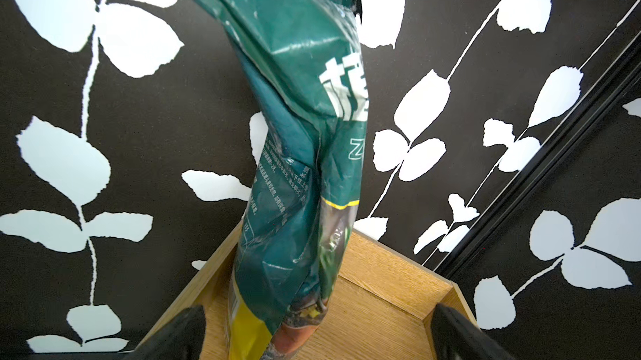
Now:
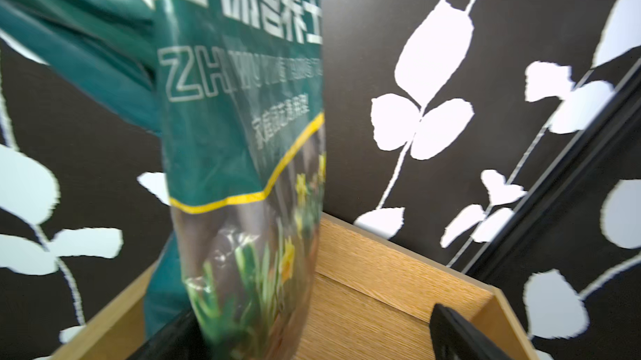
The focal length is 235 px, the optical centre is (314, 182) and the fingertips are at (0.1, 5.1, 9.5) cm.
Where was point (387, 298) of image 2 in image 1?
[373, 288]
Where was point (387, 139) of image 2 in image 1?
[383, 163]
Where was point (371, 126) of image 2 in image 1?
[372, 152]
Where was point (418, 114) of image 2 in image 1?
[407, 146]
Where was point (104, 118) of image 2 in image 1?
[168, 122]
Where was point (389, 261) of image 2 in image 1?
[378, 258]
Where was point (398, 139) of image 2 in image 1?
[390, 163]
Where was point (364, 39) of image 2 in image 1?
[375, 89]
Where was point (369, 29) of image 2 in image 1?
[381, 83]
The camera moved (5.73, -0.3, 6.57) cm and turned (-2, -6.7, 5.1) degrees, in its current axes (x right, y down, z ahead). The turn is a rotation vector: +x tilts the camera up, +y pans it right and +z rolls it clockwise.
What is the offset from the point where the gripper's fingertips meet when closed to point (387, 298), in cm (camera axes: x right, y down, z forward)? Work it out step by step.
Same point in image 1: (373, 288)
Lens distortion: small
With the camera's turn undone = (373, 288) rotated by (2, 6.7, -5.1) degrees = (411, 275)
Shift in x = 411 - 387 = 24 px
Pixels from centre = 411 - 314 = 97 px
Depth = (focal length * move right - pixels from centre * move ahead) / shift = (235 * 5.73 - 97 * 6.57) / 24 = (1346.55 - 637.29) / 24 = 709.26 / 24 = 29.6 cm
Right of the camera ≈ 9.2 cm
Down from the camera ≈ 13.7 cm
Offset = (right, down, depth) - fingertips = (9.2, 13.7, 29.6) - (0.1, 5.1, 9.5) = (9.1, 8.6, 20.1) cm
If I closed now, would that point be between the fingertips? no
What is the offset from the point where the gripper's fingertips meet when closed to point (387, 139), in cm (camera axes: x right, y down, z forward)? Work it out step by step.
Same point in image 1: (383, 163)
Lens distortion: small
With the camera's turn undone = (383, 163) rotated by (2, 6.7, -5.1) degrees = (412, 146)
Shift in x = 412 - 387 = 25 px
Pixels from centre = 412 - 314 = 98 px
Depth = (focal length * move right - pixels from centre * move ahead) / shift = (235 * 5.73 - 98 * 6.57) / 25 = (1346.55 - 643.86) / 25 = 702.69 / 25 = 28.1 cm
Right of the camera ≈ 8.8 cm
Down from the camera ≈ -4.9 cm
Offset = (right, down, depth) - fingertips = (8.8, -4.9, 28.1) - (0.1, 5.1, 9.5) = (8.7, -10.0, 18.6) cm
If I closed now, would that point be between the fingertips? no
